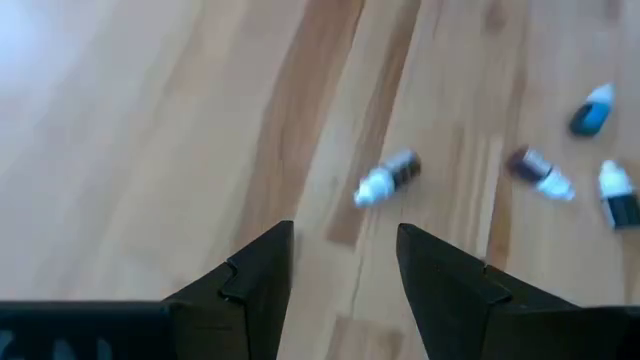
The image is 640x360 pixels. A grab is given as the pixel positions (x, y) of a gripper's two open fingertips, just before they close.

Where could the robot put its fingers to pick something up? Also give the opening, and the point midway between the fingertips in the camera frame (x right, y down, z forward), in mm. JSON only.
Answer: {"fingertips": [[522, 195], [552, 163]], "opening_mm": 38, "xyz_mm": [157, -3, 234]}

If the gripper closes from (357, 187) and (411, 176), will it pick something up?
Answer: No

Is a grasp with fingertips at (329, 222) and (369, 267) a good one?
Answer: No

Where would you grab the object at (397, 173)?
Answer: [[368, 158], [401, 206]]

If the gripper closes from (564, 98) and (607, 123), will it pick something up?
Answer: Yes

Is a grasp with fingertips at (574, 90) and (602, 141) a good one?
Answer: Yes

